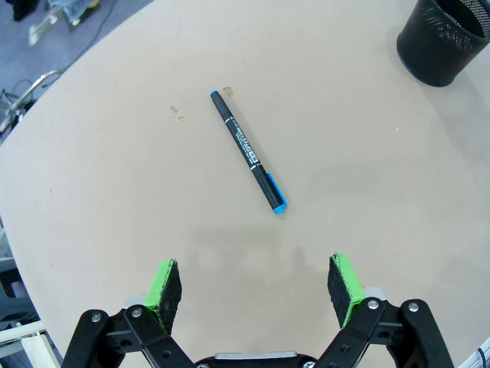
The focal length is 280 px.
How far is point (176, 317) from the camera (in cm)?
24.8
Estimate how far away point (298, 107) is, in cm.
25.2
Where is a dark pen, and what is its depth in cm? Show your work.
Pixel: (249, 150)
Edge pixels: (216, 91), (283, 212)
Size in the image = sqrt((283 - 216)^2 + (212 - 91)^2) = 138 px
Physical size ≈ 13.1 cm
Distance = focal length * physical size / size in the image = 280 * 13.1 / 138 = 26.6 cm
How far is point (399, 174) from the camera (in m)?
0.232
